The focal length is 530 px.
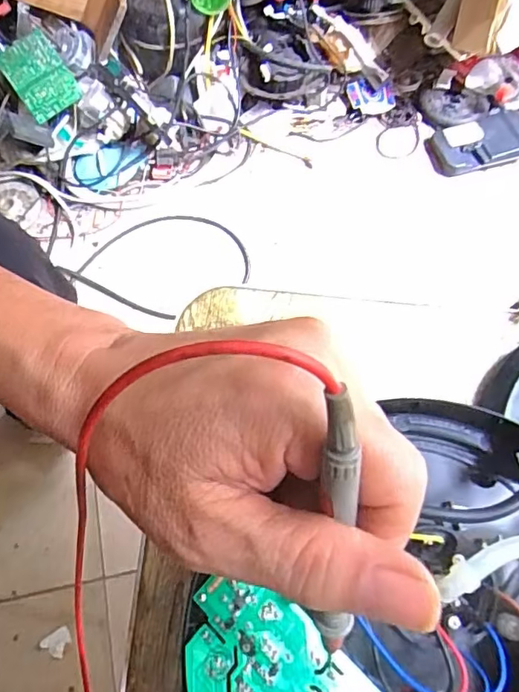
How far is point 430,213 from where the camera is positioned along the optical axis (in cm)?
100.4

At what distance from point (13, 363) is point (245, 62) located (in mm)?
960

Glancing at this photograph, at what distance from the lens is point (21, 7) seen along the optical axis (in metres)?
0.839

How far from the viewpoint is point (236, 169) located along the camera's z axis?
984mm

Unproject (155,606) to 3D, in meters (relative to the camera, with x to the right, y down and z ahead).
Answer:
(-0.056, 0.137, 0.292)

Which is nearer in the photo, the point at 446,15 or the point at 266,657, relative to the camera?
the point at 266,657

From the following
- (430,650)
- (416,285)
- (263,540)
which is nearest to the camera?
(263,540)

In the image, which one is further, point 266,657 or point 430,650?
point 430,650

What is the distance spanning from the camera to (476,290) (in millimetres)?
997

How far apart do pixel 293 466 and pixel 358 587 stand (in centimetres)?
3.4

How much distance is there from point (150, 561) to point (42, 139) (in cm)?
76.2

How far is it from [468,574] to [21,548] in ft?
2.135

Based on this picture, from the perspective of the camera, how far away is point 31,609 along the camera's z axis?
703 millimetres

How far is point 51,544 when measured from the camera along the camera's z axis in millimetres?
736

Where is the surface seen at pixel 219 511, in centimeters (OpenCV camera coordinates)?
(-1.2, 4.6, 15.3)

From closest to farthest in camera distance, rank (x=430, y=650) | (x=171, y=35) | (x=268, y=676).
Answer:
(x=268, y=676)
(x=430, y=650)
(x=171, y=35)

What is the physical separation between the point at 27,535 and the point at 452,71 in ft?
3.585

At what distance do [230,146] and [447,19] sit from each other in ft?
1.403

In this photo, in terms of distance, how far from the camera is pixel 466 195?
3.285 ft

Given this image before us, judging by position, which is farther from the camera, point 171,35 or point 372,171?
point 372,171

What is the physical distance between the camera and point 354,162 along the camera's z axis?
1015 millimetres

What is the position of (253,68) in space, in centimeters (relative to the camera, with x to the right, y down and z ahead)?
(-1.3, -53.1, 97.6)

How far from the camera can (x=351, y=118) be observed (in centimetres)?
102.7
